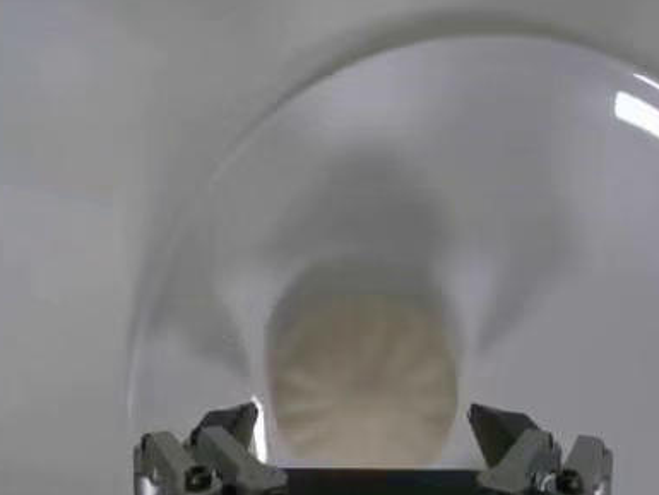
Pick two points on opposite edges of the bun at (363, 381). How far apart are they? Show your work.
Real span ≈ 8.4 cm
Edges: (269, 381), (456, 381)
Span in the image = 456 − 269 = 187 px
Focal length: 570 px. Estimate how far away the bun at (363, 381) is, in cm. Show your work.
Distance from the camera = focal length × real span / span in the image = 570 × 8.4 / 187 = 25.6 cm
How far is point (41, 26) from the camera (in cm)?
25.1
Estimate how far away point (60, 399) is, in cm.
25.2
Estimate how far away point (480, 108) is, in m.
0.251
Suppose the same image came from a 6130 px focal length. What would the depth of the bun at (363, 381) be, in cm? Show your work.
Distance from the camera = focal length × real span / span in the image = 6130 × 8.4 / 187 = 275.4 cm
